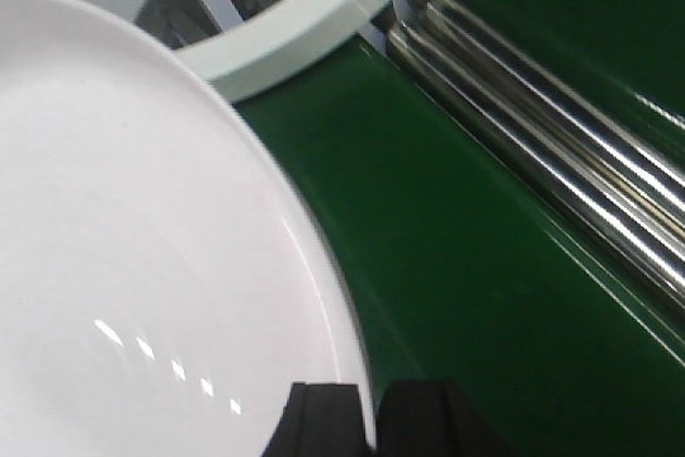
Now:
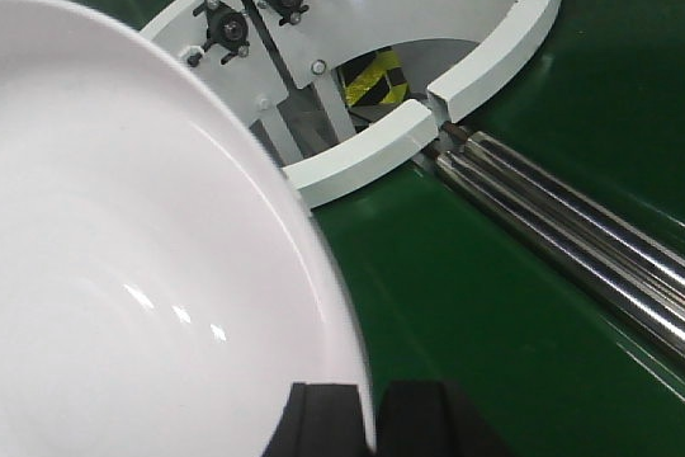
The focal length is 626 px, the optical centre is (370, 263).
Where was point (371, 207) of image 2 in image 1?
[309, 98]
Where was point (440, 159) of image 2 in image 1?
[394, 34]
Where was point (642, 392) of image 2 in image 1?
[628, 350]
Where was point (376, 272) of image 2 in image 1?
[315, 186]
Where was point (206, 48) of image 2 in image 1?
out of view
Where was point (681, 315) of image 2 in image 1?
[681, 252]
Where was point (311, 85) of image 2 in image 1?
out of view
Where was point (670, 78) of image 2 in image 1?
out of view
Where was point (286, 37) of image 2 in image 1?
out of view
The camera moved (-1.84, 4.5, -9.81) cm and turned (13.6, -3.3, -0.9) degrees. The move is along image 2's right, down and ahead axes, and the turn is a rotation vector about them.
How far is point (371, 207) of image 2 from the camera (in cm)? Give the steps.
Match in image 1: (309, 98)
Lens distortion: small
Without the rotation = (309, 98) rotated by (-13.6, 3.3, 0.9) degrees = (348, 250)
Disparity in y = 250 - 207 = 43 px
Pixels from centre = 250 - 263 = -13 px
Depth = (focal length * move down - pixels from centre * move ahead) / disparity = (626 * 4.5 - (-13) * (-9.81)) / 43 = (2817 - 127.53) / 43 = 2689.47 / 43 = 62.5 cm
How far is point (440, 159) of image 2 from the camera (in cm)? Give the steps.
Match in image 1: (394, 34)
Lens distortion: small
Without the rotation = (394, 34) rotated by (-13.6, 3.3, 0.9) degrees = (430, 192)
Disparity in y = 192 - 159 = 33 px
Pixels from centre = 192 - 263 = -71 px
Depth = (focal length * move down - pixels from centre * move ahead) / disparity = (626 * 4.5 - (-71) * (-9.81)) / 33 = (2817 - 696.51) / 33 = 2120.49 / 33 = 64.3 cm
